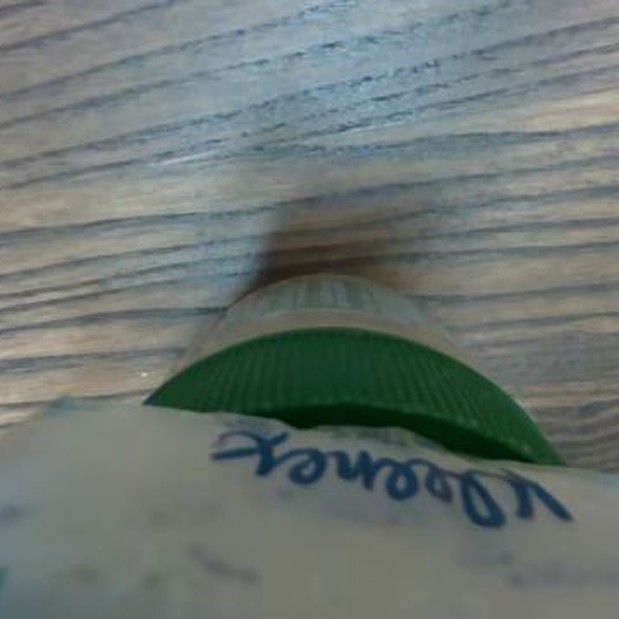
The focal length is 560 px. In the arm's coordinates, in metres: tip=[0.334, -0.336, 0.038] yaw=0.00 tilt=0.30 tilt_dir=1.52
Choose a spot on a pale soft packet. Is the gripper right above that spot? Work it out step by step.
Pale soft packet: at (284, 551)
Going straight down, the gripper lands at: (313, 420)
Offset right in the image ≈ -0.003 m
Offset up in the image ≈ 0.019 m (measured parallel to the ground, though from here the point appears below the landing spot)
Image right, in the arm's axes = (cos(yaw), sin(yaw)) = (cos(0.00), sin(0.00)) = (1.000, 0.000)
Image up, in the arm's axes = (-sin(yaw), cos(yaw)) = (0.000, 1.000)
Move = offset right * image right + offset up * image up = -0.003 * (1.000, 0.000) + 0.019 * (0.000, 1.000) = (-0.003, 0.019) m
New position = tip + move = (0.334, -0.336) + (-0.003, 0.019) = (0.331, -0.317) m
Length of the move = sqrt((-0.003)^2 + 0.019^2) = 0.019 m
Lined up (within 0.02 m)? 0.019 < 0.02, so yes
